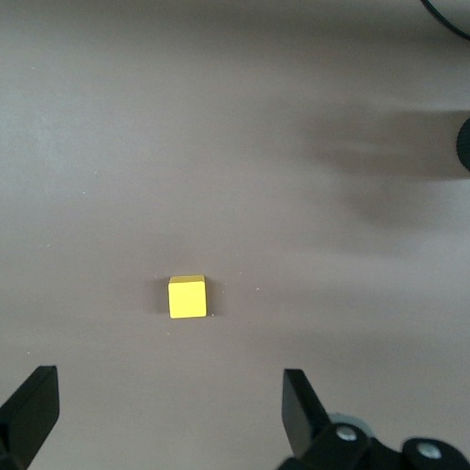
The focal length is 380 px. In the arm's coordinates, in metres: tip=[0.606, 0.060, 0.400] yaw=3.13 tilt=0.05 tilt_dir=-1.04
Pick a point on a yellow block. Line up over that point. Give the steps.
Yellow block: at (188, 296)
Going straight down, the gripper lands at: (197, 260)
Error right in the image ≈ -0.012 m
Error up in the image ≈ -0.043 m
Image right, in the arm's axes = (cos(yaw), sin(yaw)) = (cos(3.13), sin(3.13)) = (-1.000, 0.012)
Image up, in the arm's axes = (-sin(yaw), cos(yaw)) = (-0.012, -1.000)
Move = error right × image right + error up × image up = -0.012 × (-1.000, 0.012) + (-0.043) × (-0.012, -1.000) = (0.013, 0.043) m
Goal = tip + move = (0.606, 0.060) + (0.013, 0.043) = (0.619, 0.103) m
Length of the move = √(0.013² + 0.043²) = 0.045 m
Lined up to begin with (within 0.02 m)? 0.045 ≥ 0.02, so no
